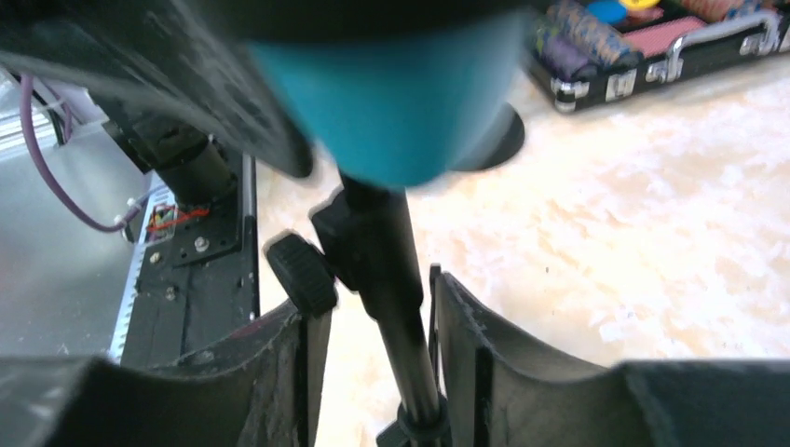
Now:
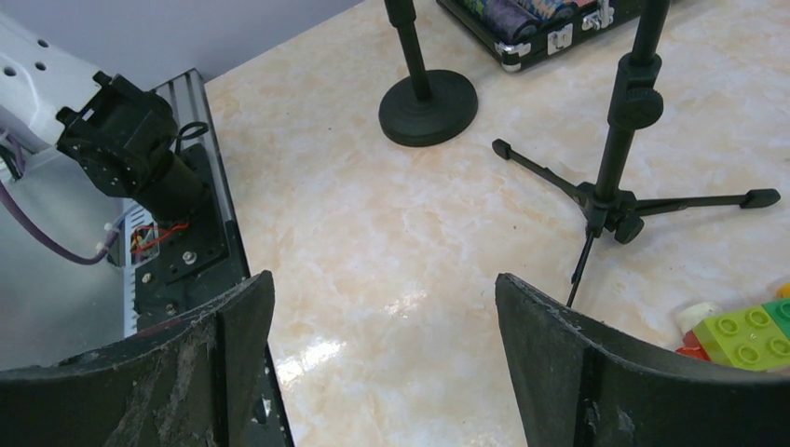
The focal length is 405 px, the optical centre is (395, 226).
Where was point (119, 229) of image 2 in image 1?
[141, 206]
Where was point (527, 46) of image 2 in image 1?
[585, 87]
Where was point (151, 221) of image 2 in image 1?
[173, 202]
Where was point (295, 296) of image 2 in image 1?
hidden
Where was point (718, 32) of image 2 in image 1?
out of view
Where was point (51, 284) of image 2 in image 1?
[64, 248]
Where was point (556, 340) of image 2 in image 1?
on the gripper
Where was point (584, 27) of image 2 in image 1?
[648, 78]
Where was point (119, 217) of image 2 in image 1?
[144, 194]
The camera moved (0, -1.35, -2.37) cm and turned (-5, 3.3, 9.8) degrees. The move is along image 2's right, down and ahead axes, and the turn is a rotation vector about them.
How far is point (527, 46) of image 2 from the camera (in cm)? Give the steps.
In image 1: (585, 87)
Lens distortion: small
With the camera's turn undone = (585, 87) rotated by (5, -3.3, -9.8) degrees = (534, 21)
Disparity in y = 21 − 46 = -25 px
Pixels from centre = 21 − 226 = -205 px
Depth = (focal length × move down − pixels from centre × move ahead) ÷ disparity = (405 × (-1.35) − (-205) × (-2.37)) ÷ (-25) = (-546.75 − 485.85) ÷ (-25) = -1032.6 ÷ (-25) = 41.3 cm
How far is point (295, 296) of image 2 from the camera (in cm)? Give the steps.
In image 1: hidden, so can't triangulate
Depth ≈ 36.2 cm
